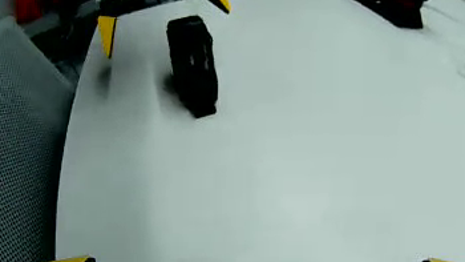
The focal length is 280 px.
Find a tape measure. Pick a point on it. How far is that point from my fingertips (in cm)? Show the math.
Where the fingertips would meet: pixel (266, 250), depth ≈ 12.5 cm
Tape measure: pixel (191, 64), depth ≈ 29.2 cm
Forward = object depth - fingertip depth = 29.2 - 12.5 = 16.7 cm
Right of the fingertips ≈ -7.5 cm
Down from the fingertips ≈ -12.4 cm
Straight-line distance = √(forward² + right² + down²) = √(16.7² + (-7.5)² + (-12.4)²) = 22.1 cm
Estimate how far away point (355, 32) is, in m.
0.425
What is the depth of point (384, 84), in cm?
32.6
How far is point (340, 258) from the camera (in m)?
0.181
